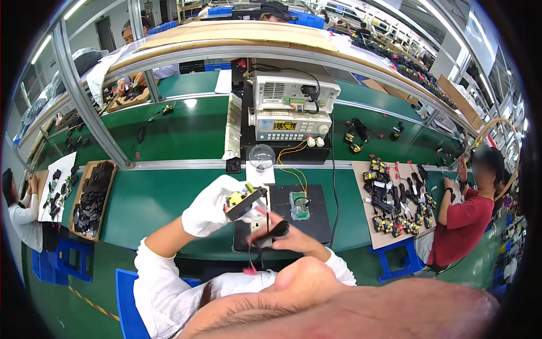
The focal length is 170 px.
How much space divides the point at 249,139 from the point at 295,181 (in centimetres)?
19.2

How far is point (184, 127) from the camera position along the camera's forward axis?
0.735 m

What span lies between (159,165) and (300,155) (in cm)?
51.8

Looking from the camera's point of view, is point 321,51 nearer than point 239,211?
No

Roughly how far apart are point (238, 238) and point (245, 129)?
0.324m

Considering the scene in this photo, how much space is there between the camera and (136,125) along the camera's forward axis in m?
0.640

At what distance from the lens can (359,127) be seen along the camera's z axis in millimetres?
792

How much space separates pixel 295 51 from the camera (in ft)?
0.946

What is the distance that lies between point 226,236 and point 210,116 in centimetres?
64.2

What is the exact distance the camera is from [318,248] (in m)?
0.376

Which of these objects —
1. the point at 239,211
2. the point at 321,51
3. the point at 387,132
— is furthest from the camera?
the point at 387,132

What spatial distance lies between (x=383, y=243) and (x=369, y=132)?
570 millimetres

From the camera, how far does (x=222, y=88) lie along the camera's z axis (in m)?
0.805

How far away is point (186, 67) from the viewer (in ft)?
7.878

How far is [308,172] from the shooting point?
58.3 cm

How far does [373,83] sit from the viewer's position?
143.7 cm

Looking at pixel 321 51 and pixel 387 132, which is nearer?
pixel 321 51

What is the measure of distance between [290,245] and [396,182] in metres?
0.620

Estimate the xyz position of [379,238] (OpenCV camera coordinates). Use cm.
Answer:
(40.1, 22.3, 50.0)

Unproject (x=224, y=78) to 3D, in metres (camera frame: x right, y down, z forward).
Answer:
(-0.243, -0.545, 0.846)

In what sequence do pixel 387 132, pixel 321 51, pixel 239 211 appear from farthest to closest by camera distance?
1. pixel 387 132
2. pixel 321 51
3. pixel 239 211

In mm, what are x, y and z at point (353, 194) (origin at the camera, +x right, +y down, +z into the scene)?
(313, 65, 576)
